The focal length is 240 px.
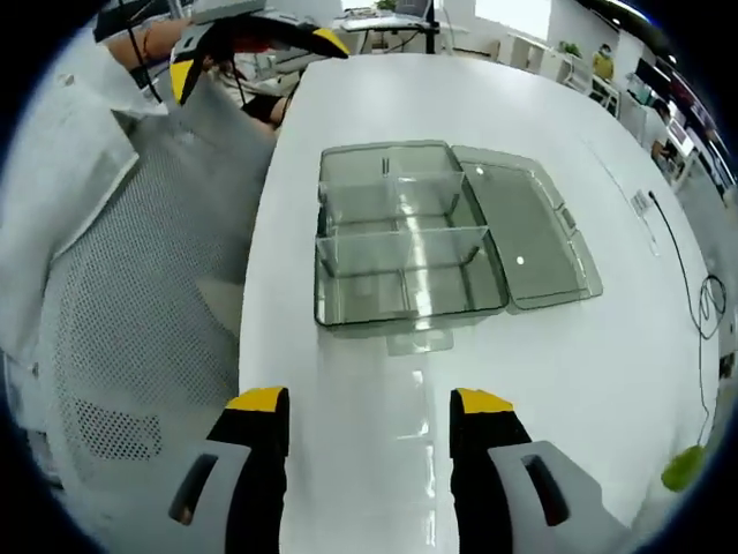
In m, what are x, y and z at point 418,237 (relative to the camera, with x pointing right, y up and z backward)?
(0.030, 0.028, -0.150)

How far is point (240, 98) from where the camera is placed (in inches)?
32.34

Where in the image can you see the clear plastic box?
(321,287)

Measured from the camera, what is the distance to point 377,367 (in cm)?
16.5

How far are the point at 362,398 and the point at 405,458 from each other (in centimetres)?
5.5

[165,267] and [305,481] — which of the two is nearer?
[305,481]

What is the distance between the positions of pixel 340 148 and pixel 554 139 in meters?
0.38

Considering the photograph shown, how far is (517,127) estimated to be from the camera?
0.939 feet

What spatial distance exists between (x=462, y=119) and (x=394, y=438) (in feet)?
1.33

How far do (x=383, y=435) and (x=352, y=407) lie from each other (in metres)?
0.03

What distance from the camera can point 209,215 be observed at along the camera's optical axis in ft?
0.67

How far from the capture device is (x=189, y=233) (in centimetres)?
18.2

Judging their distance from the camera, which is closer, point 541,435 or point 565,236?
point 541,435

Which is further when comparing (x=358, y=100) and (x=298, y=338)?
(x=358, y=100)

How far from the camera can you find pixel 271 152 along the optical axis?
294 mm

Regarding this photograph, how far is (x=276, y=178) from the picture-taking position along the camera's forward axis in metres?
0.25

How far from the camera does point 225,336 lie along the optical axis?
7.18 inches

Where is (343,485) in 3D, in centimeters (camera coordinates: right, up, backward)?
(-1.9, -14.5, -12.8)
